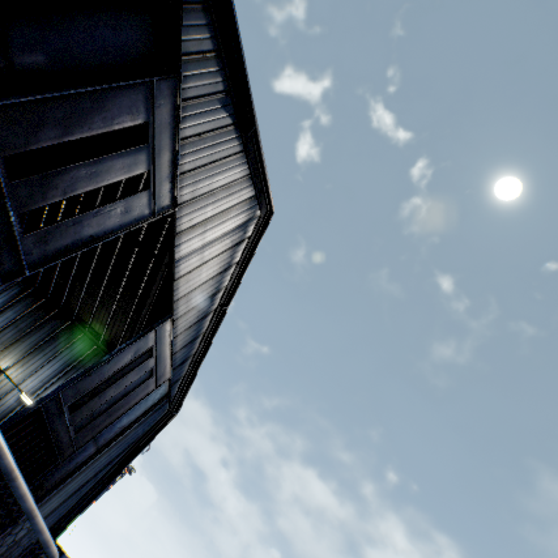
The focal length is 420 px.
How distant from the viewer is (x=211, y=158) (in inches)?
604

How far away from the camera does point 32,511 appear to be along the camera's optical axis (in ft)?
7.83

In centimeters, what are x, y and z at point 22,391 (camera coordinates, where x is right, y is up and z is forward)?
(-1535, -665, 2431)

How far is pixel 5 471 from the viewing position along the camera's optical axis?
6.66 feet

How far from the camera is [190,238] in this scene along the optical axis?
16.9 m

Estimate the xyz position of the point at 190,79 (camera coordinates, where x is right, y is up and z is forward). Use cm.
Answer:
(-280, 609, 1260)

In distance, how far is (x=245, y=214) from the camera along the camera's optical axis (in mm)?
19460

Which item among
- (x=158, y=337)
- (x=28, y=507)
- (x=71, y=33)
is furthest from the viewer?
(x=158, y=337)

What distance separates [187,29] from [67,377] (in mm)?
21563

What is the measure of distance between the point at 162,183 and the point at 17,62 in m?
5.33

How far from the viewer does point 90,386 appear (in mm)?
16303

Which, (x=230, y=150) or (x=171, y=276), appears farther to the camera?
(x=171, y=276)

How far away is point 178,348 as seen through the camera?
20957mm

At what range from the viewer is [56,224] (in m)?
11.2

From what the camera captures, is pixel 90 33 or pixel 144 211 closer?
pixel 90 33

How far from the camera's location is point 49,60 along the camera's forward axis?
9.52 m

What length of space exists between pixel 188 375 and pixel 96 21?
18.0 metres

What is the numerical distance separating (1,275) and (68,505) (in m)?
15.0

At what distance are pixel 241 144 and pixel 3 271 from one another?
953cm

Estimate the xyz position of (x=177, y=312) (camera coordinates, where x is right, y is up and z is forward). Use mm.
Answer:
(-4826, -1557, 19079)

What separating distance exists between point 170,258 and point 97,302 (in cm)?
1271

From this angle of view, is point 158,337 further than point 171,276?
Yes

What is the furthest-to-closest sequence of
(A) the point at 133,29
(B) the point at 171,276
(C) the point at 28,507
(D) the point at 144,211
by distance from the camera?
(B) the point at 171,276, (D) the point at 144,211, (A) the point at 133,29, (C) the point at 28,507
